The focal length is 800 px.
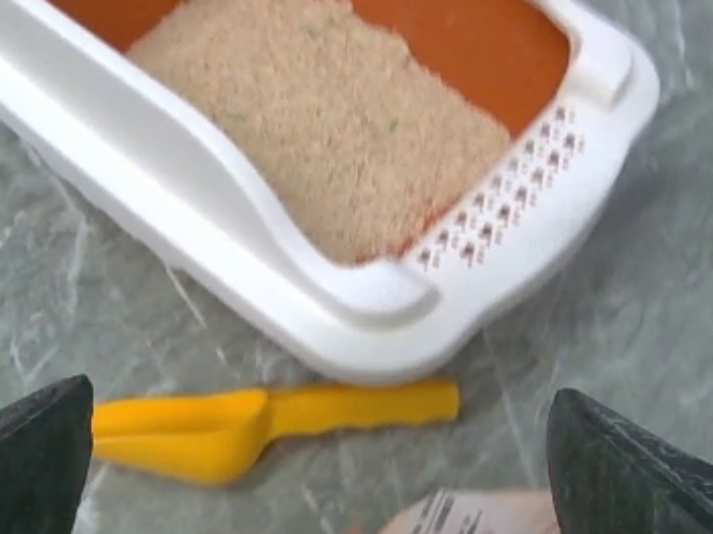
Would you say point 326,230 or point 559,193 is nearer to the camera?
point 559,193

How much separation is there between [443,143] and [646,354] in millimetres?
199

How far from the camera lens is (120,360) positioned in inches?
19.30

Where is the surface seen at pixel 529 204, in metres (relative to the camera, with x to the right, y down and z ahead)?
(0.092, -0.033, 0.427)

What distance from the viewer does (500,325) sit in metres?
0.512

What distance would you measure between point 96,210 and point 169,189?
6.27 inches

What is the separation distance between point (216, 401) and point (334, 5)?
12.76 inches

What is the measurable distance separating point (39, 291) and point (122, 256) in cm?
5.7

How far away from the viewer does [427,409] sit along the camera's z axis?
459mm

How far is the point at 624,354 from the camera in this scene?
1.657ft

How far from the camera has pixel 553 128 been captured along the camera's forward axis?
17.92 inches

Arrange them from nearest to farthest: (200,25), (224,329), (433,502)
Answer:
1. (433,502)
2. (224,329)
3. (200,25)

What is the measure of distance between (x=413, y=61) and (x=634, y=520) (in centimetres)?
52.4

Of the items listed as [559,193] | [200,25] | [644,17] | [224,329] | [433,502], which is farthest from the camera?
[644,17]

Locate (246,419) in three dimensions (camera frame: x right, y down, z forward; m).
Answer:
(-0.059, 0.082, 0.424)

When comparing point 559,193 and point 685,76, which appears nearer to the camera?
point 559,193

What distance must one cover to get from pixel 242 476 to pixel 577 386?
21.2cm

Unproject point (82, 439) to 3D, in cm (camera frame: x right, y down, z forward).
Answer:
(-5.0, 3.1, 14.2)

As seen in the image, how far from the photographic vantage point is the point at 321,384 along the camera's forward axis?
17.82 inches

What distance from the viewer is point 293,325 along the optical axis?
382mm

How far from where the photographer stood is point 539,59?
51.2cm

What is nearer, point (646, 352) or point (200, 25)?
point (646, 352)

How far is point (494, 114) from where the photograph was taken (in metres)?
0.574
